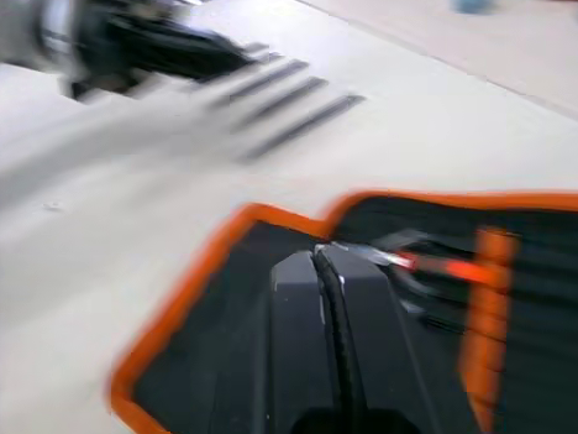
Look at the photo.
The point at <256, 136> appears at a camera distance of 366 millimeters.
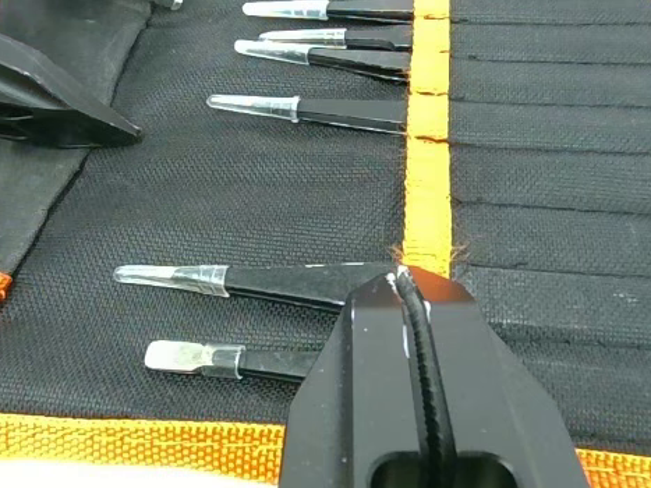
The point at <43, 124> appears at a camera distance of 137 millimeters.
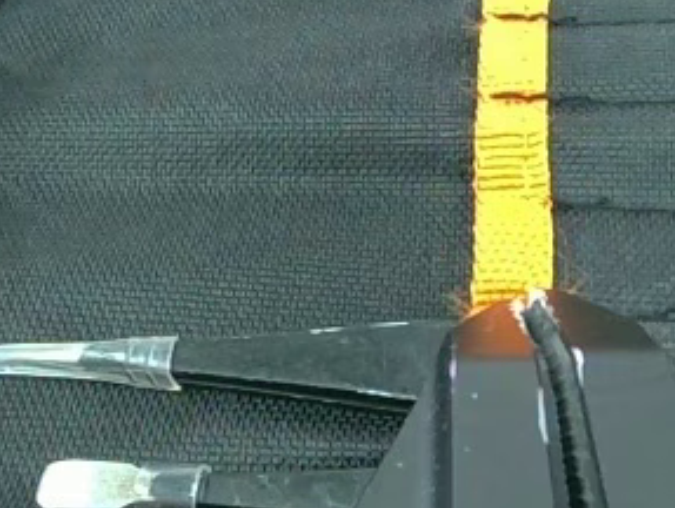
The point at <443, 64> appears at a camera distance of 140 millimeters.
